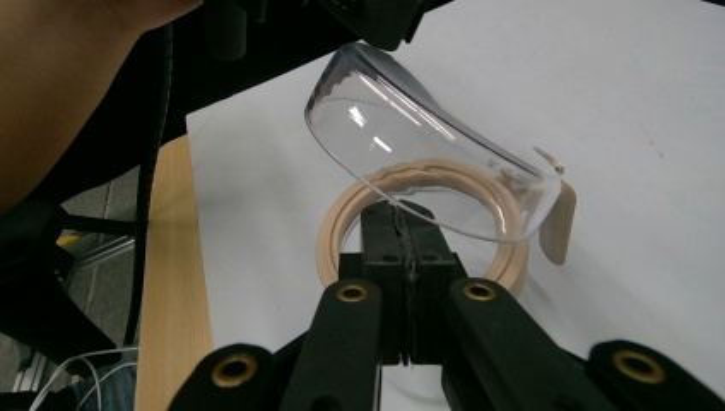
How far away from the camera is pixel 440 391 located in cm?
18.6

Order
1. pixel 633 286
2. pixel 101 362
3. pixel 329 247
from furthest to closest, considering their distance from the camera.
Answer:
pixel 101 362
pixel 633 286
pixel 329 247

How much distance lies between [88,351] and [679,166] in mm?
623

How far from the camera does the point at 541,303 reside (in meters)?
0.20

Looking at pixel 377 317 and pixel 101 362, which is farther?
pixel 101 362

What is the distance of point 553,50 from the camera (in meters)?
0.35

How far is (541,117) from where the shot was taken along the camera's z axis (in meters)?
0.30

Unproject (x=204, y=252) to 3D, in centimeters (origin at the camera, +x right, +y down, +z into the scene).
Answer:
(-12.1, 3.7, 28.5)

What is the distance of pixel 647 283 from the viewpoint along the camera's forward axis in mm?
195

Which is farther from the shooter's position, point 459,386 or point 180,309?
point 180,309

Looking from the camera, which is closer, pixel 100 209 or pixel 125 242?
pixel 125 242

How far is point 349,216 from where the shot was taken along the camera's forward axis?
151 mm

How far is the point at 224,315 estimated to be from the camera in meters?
0.24

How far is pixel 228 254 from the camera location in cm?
27.8

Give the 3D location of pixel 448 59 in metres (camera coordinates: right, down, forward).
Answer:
(0.090, -0.150, 0.382)

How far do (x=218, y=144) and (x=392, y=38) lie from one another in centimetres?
28.7

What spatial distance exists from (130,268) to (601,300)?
1457 millimetres

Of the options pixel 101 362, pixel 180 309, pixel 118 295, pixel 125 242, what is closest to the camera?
pixel 180 309

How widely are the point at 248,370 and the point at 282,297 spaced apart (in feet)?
0.64

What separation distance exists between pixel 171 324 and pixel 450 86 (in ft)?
1.00

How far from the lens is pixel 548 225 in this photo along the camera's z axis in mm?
172

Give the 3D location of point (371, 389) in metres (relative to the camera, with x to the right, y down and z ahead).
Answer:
(0.001, 0.023, 0.047)

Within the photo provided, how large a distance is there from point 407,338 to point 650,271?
0.19 meters
